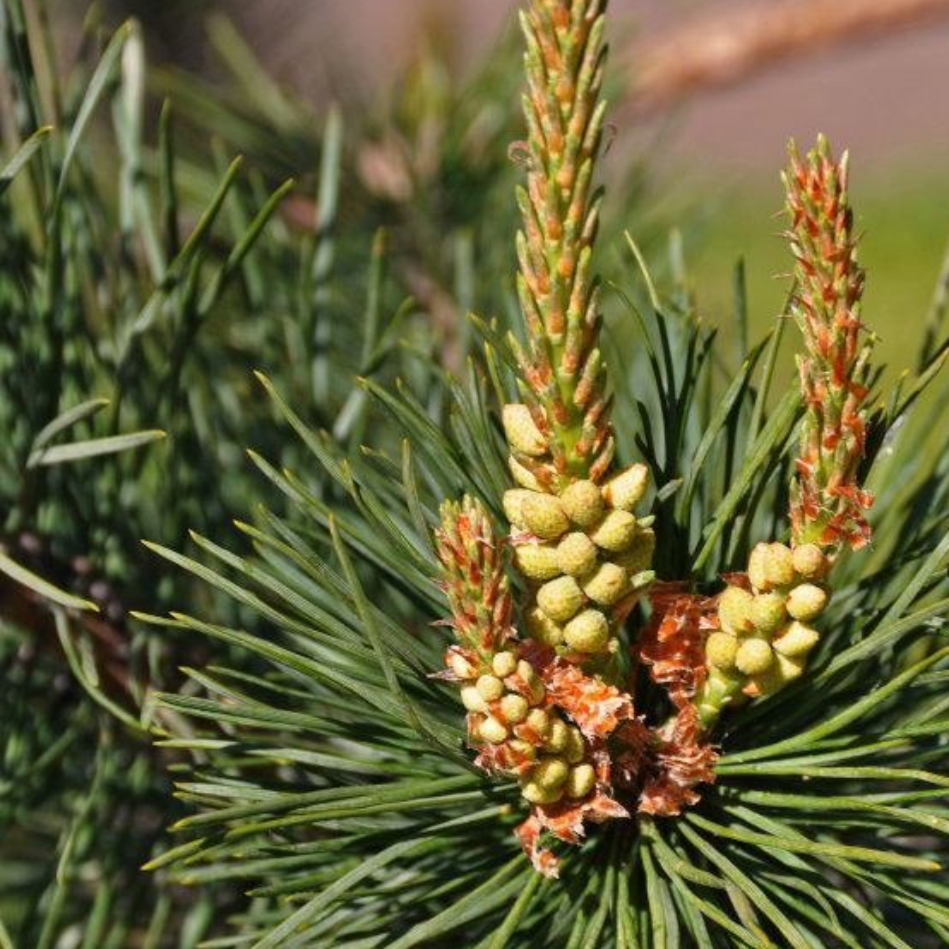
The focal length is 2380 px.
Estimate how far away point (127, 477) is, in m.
0.378
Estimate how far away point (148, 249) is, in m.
0.382
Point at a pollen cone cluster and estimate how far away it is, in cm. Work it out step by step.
Location: (504, 667)
Edge pixels: (446, 506), (549, 804)
Apparent size = sqrt((549 - 446)**2 + (804 - 506)**2) = 315 px
Actual size ~ 4.0 cm
Distance from the camera = focal length * actual size / apparent size = 2380 * 4.0 / 315 = 30.2 cm
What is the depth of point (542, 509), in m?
0.301
